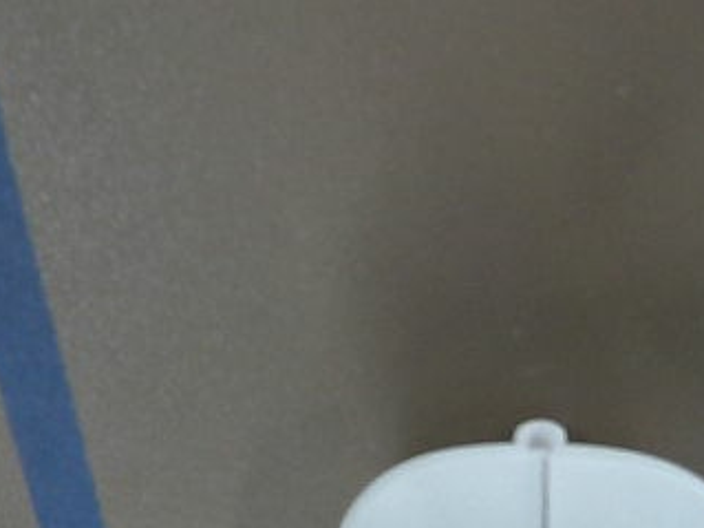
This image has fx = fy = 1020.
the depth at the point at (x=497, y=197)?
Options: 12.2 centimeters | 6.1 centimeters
12.2 centimeters
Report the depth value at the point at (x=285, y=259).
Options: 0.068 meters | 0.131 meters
0.131 meters
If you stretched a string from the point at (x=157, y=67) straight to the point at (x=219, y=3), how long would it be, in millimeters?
11 millimeters
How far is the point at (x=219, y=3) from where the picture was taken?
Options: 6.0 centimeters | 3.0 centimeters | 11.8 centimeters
11.8 centimeters
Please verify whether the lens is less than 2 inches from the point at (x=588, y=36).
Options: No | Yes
No
